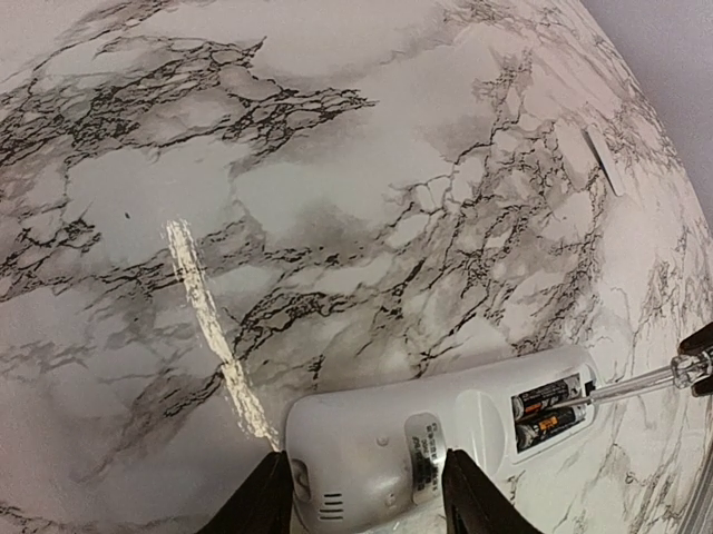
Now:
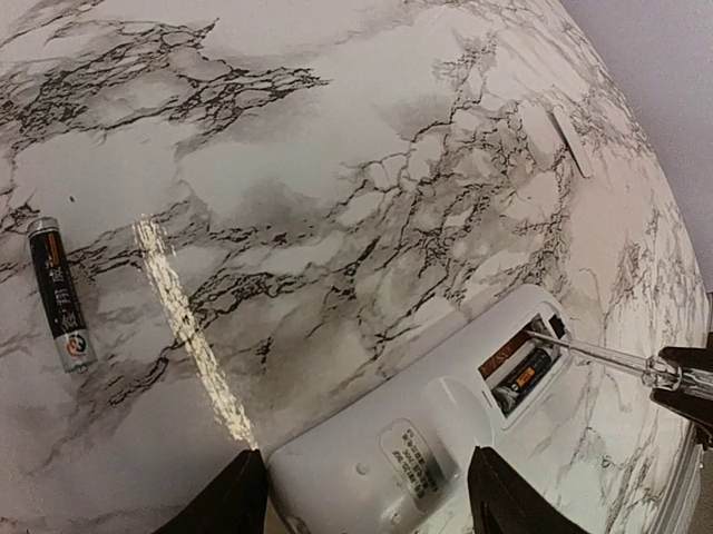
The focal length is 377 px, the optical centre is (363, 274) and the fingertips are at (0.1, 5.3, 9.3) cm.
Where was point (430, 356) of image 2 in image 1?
[469, 372]
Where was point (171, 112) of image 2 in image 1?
[223, 132]
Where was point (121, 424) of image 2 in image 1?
[176, 435]
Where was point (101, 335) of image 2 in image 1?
[158, 350]
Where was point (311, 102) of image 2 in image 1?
[359, 124]
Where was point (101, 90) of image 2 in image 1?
[153, 107]
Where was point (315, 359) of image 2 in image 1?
[364, 376]
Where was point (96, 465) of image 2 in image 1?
[149, 473]
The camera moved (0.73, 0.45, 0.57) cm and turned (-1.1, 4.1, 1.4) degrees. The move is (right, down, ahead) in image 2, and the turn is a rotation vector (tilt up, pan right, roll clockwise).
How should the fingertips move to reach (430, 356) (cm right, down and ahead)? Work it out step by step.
Same point in image 1: (469, 372)
Lens distortion: too large to triangulate
Depth by eye ≈ 12.9 cm
Right of the camera = (x − centre x) × depth / focal length = (430 − 363) × 12.9 / 377 = 2.3 cm
Down from the camera = (y − centre y) × depth / focal length = (356 − 274) × 12.9 / 377 = 2.8 cm
Offset = (right, down, depth) − fingertips = (2.3, 2.8, 12.9) − (0.1, 5.3, 9.3) = (2.2, -2.5, 3.6) cm
Between the fingers? no
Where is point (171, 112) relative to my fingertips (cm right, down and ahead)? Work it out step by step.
Same point in image 1: (223, 132)
Lens distortion: too large to triangulate
Depth by eye ≈ 11.1 cm
Right of the camera ≈ -6.7 cm
Down from the camera ≈ -5.6 cm
Offset = (right, down, depth) − fingertips = (-6.7, -5.6, 11.1) − (0.1, 5.3, 9.3) = (-6.8, -10.9, 1.8) cm
Between the fingers? no
